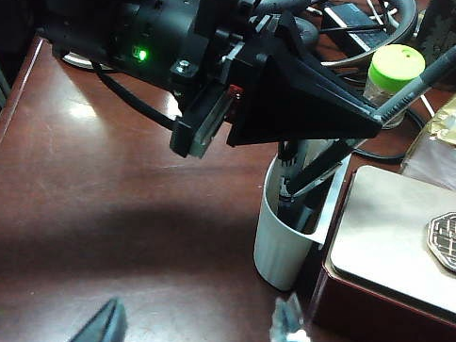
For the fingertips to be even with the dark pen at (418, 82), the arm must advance 15.3cm.
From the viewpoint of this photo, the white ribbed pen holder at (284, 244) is 29.5cm away.
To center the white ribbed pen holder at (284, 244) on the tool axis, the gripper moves 3.9cm right and 13.2cm down.
